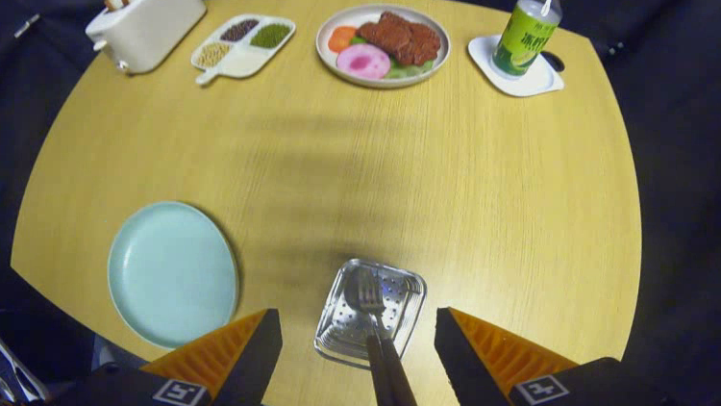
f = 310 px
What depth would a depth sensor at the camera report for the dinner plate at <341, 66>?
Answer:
~16.1 inches
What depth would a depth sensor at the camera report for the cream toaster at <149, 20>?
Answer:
~14.5 inches
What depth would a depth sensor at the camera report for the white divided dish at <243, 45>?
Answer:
~17.3 inches
